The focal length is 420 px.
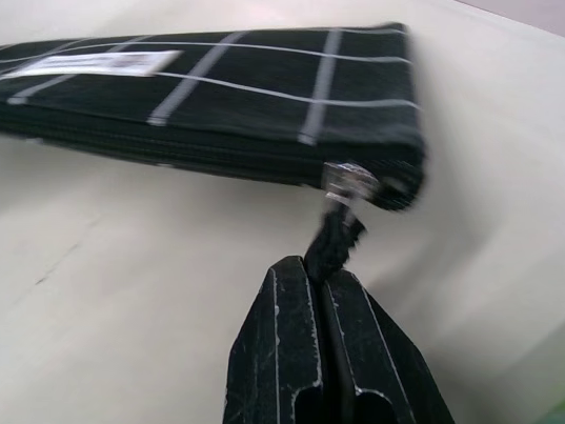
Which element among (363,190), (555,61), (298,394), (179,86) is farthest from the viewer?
(555,61)

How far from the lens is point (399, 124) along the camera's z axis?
0.100m

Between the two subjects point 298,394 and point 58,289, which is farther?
point 58,289

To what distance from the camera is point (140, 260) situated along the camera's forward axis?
144 millimetres

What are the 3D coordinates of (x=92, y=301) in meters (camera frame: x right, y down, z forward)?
(-0.065, 0.031, 0.140)

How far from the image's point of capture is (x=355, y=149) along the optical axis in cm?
9.2

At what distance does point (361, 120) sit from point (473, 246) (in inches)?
2.28

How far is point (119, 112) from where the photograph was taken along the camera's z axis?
0.358 ft

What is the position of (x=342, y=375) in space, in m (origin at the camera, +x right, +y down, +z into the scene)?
(0.009, 0.024, 0.060)

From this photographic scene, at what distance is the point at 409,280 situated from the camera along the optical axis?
12.4cm

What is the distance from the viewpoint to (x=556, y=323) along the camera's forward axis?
0.114m

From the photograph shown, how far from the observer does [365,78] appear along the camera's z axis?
127 millimetres

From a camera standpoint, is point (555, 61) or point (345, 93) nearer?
point (345, 93)

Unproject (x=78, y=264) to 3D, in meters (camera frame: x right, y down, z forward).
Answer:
(-0.074, 0.019, 0.148)

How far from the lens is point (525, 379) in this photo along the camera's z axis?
0.107 meters

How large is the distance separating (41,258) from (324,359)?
133 mm

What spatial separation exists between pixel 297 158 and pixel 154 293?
73mm

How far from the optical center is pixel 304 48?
0.146 m

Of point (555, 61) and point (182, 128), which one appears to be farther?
point (555, 61)

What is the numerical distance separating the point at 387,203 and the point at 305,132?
0.026 m

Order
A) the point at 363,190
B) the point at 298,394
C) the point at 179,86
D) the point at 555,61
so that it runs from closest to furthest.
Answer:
the point at 298,394, the point at 363,190, the point at 179,86, the point at 555,61

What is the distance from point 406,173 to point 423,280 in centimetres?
4.6

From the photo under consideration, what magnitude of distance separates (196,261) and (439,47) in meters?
0.144
